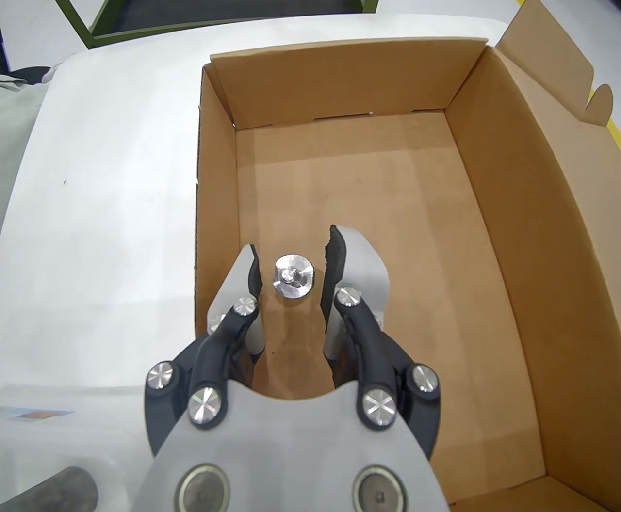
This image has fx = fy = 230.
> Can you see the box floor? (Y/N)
Y
